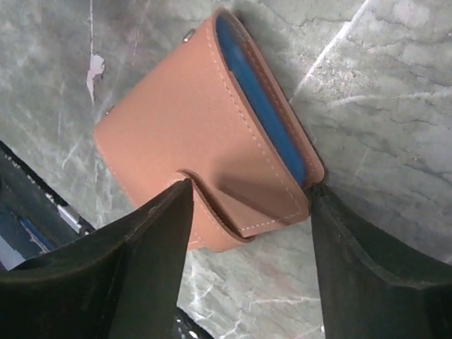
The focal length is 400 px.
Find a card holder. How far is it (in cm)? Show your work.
Location: (183, 130)
Edges: (155, 66), (265, 231)
Span in the image = √((265 - 155)² + (231 - 66)²) = 198 px
Real span ≈ 7.7 cm
Depth = focal length · real span / span in the image = 400 · 7.7 / 198 = 15.6 cm
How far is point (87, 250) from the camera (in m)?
0.082
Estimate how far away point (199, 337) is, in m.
0.246
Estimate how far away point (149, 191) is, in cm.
18.6
